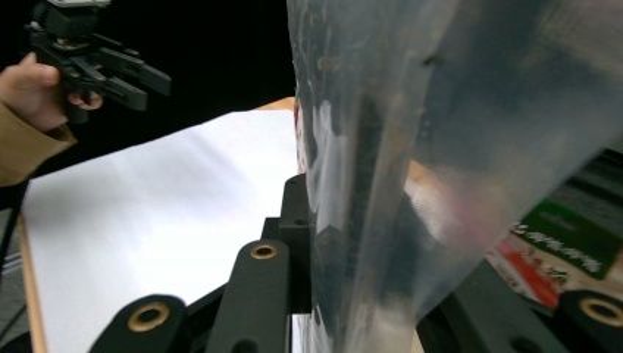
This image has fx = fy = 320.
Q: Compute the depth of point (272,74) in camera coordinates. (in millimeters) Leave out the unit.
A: 1530
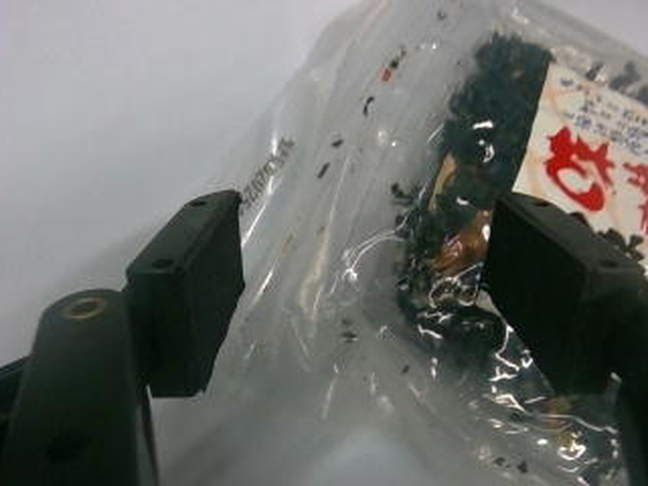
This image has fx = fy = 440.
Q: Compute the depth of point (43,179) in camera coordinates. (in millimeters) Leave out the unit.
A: 125
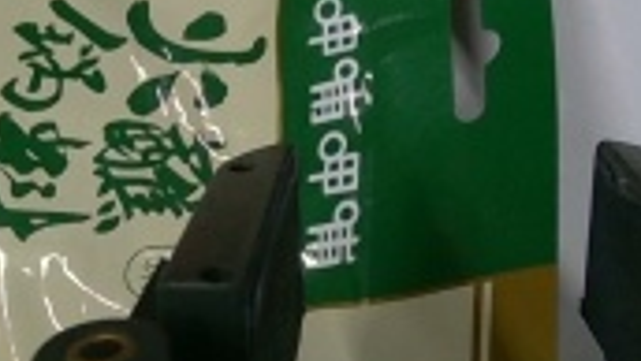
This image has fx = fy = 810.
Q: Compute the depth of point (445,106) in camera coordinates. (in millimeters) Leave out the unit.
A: 123
